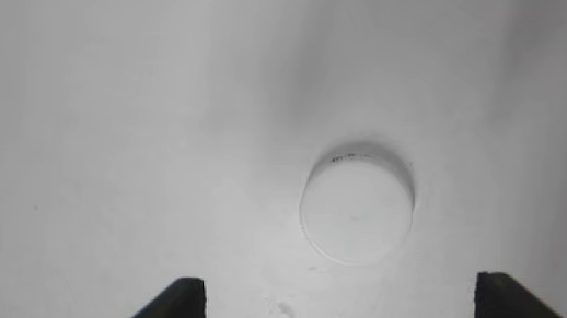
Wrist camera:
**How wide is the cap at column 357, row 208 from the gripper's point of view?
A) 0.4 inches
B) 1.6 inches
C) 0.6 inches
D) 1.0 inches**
B

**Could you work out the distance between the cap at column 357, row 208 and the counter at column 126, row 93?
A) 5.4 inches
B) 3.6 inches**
B

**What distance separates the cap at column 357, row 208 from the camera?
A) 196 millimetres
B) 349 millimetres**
A

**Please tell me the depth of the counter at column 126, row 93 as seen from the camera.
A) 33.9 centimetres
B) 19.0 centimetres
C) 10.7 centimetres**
B

